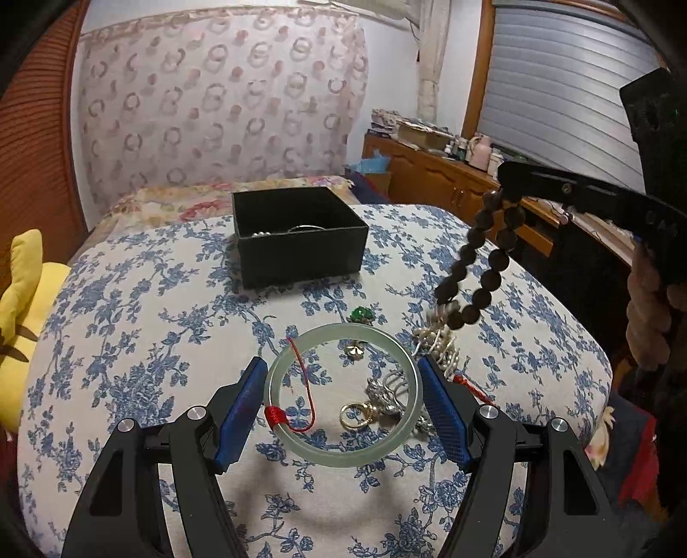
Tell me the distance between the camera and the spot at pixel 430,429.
Approximately 6.4 in.
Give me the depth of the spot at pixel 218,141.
Approximately 62.2 in.
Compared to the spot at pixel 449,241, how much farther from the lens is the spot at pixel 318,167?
Approximately 65.5 in.
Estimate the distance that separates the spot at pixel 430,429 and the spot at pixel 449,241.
Approximately 12.3 in.
